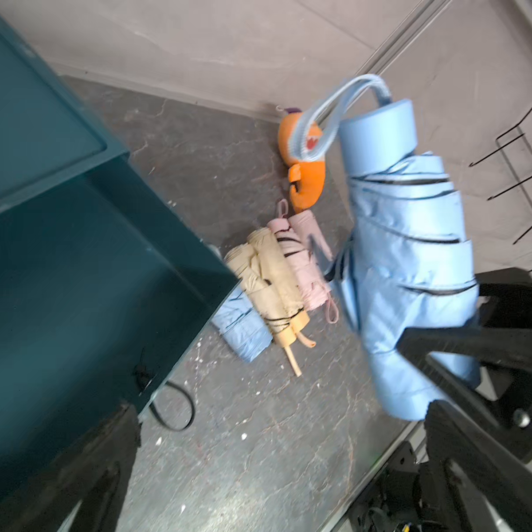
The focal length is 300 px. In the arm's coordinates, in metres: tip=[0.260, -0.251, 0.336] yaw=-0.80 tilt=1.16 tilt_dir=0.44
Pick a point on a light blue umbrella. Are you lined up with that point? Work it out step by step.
Light blue umbrella: pixel (402, 275)
Spot straight below the gripper: (102, 451)
Gap right in the image ~ 0.054 m
Gap up in the image ~ 0.059 m
Image right, in the arm's axes = (cos(yaw), sin(yaw)) = (cos(-0.80), sin(-0.80)) = (0.697, -0.717)
Image up, in the arm's axes = (-sin(yaw), cos(yaw)) = (0.717, 0.697)
Move = gap right * image right + gap up * image up = 0.054 * (0.697, -0.717) + 0.059 * (0.717, 0.697) = (0.080, 0.002) m
New position = tip + move = (0.260, -0.251) + (0.080, 0.002) = (0.340, -0.249) m
Distance to move = sqrt(0.080**2 + 0.002**2) = 0.080 m
Lined up (within 0.02 m)? 0.080 >= 0.02, so no
